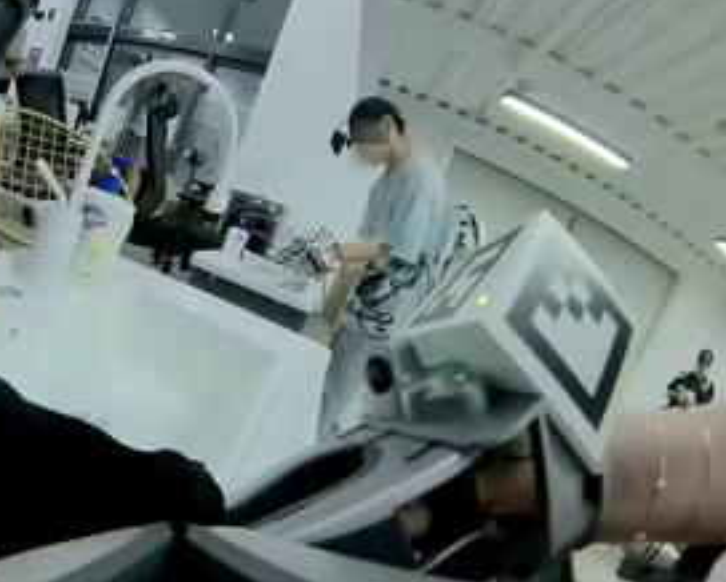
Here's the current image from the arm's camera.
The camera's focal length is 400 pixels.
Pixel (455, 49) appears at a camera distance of 3.45 m.
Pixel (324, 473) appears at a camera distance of 0.18 m.
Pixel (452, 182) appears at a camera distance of 5.17 m.
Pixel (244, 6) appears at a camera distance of 4.79 m.
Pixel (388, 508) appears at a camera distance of 0.11 m.
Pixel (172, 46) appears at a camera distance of 4.73 m.
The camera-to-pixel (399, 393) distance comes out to 0.18 m.
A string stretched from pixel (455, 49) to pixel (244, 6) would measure 3.13 m.
